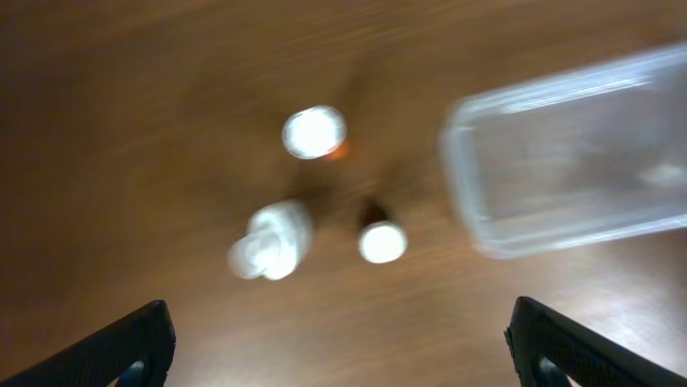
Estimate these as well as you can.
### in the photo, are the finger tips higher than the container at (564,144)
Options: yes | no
no

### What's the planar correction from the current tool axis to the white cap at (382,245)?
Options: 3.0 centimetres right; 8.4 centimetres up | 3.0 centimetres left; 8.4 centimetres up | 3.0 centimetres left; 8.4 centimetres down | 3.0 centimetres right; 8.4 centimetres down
3.0 centimetres right; 8.4 centimetres down

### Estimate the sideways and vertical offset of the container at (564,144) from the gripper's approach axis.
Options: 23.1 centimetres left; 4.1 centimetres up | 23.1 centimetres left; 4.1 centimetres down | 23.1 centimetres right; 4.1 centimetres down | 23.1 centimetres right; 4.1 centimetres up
23.1 centimetres right; 4.1 centimetres down

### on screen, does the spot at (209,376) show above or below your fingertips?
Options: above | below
below

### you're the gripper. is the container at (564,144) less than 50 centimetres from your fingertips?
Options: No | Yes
Yes

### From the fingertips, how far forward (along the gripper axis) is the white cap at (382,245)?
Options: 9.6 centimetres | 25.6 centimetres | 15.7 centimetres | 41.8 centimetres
15.7 centimetres

